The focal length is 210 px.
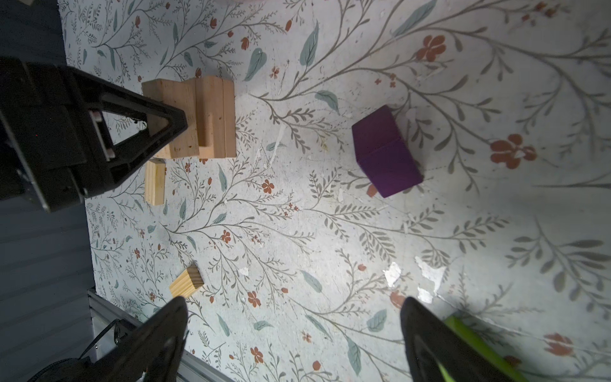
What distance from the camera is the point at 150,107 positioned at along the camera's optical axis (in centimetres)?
16.0

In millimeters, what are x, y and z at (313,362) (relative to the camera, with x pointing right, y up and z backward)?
(18, -160, -208)

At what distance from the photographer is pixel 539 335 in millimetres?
124

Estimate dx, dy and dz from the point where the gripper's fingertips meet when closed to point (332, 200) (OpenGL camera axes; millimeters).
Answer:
(33, 39, -89)

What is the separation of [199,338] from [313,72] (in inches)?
14.03

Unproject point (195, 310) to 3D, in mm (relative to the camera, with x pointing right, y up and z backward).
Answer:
(-141, -167, -306)

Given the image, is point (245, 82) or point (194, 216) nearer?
point (245, 82)

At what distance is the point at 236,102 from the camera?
229 mm

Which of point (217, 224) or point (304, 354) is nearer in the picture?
point (304, 354)

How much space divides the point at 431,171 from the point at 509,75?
62 mm

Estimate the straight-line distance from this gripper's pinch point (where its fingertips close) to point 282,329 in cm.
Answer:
16.0

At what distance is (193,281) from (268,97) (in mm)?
238

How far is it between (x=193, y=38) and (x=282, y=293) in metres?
0.293

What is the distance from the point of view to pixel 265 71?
0.207 m

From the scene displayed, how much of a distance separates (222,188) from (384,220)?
0.592 ft

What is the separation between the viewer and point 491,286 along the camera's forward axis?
0.133 meters

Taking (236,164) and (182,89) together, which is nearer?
(182,89)

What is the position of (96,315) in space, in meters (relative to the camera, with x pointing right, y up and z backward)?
(-0.507, -0.310, -0.546)

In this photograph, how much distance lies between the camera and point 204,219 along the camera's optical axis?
0.907 ft

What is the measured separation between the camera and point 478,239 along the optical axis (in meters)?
0.134

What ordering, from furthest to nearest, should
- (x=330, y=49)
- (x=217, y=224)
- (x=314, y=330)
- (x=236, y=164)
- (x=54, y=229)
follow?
1. (x=54, y=229)
2. (x=217, y=224)
3. (x=236, y=164)
4. (x=314, y=330)
5. (x=330, y=49)

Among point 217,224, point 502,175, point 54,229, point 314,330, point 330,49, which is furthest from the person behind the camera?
point 54,229

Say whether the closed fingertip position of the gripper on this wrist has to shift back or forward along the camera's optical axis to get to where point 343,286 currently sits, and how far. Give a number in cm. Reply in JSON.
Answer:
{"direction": "forward", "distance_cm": 9.0}

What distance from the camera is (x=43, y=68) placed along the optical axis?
0.349 feet

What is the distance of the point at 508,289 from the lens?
12.9 centimetres

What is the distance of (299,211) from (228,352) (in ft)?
0.698

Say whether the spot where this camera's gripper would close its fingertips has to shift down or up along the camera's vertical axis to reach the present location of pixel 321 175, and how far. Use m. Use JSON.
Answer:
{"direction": "up", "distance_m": 0.059}
